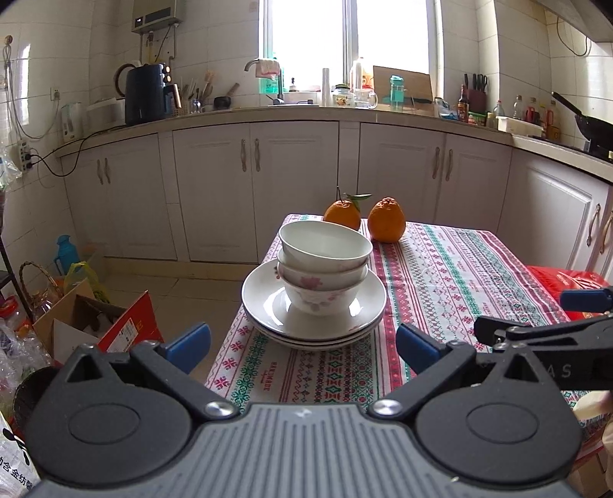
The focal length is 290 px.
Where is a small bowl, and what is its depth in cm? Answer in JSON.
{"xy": [309, 280], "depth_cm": 29.9}
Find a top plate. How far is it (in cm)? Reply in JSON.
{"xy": [267, 301], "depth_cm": 35.6}
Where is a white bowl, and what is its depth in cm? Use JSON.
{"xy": [343, 249], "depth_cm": 35.5}
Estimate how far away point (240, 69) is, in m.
1.371
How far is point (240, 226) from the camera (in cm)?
131.5
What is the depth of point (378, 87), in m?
1.318
